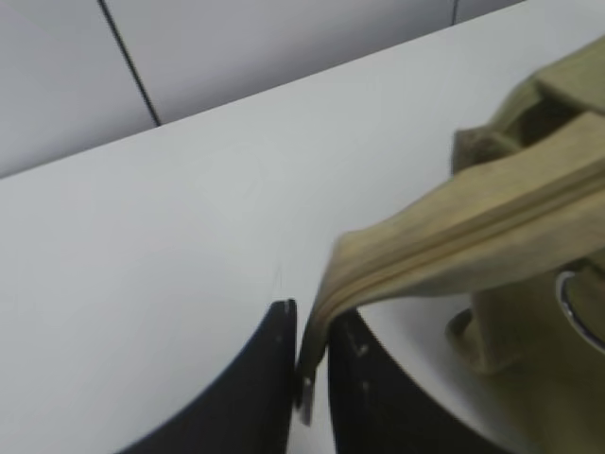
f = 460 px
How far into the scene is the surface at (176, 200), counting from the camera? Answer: 40.9 cm
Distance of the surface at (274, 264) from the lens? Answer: 35.2 cm
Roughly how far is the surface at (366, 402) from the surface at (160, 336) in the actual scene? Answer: 28.0 cm
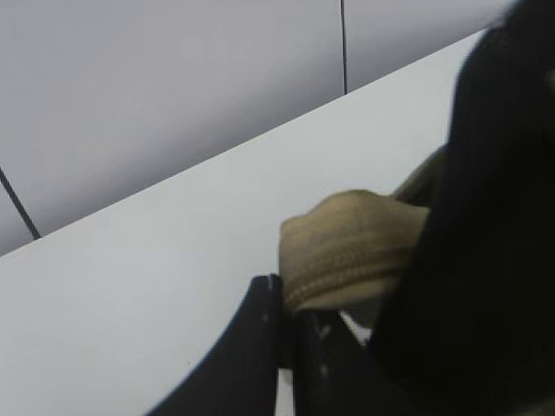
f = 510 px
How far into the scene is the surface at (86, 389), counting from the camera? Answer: 34.8 cm
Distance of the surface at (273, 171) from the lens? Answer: 48.7 cm
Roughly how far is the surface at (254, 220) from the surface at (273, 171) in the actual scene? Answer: 6.8 cm
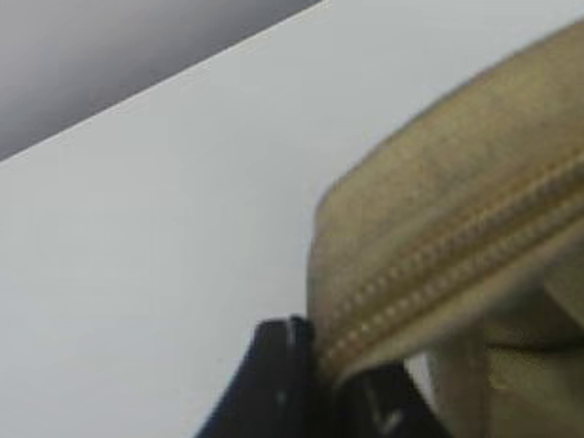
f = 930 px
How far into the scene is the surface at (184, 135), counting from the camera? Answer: 47.6 cm
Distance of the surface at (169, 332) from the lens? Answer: 38.7 cm
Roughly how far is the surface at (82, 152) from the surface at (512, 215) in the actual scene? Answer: 39.8 cm
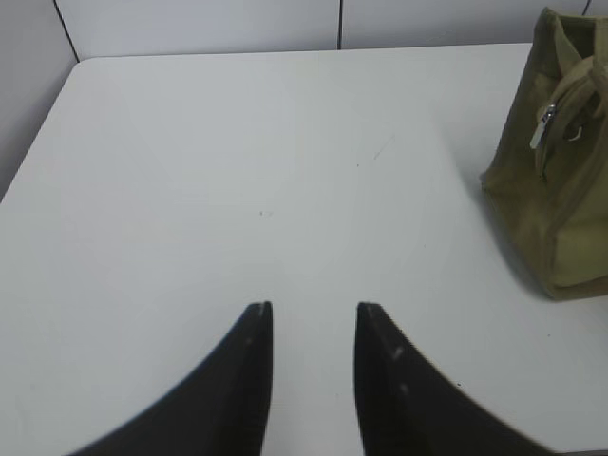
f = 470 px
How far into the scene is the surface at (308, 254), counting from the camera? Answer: 44.5 cm
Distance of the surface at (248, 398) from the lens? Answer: 8.3 cm
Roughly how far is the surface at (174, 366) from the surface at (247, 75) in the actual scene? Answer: 43.4 cm
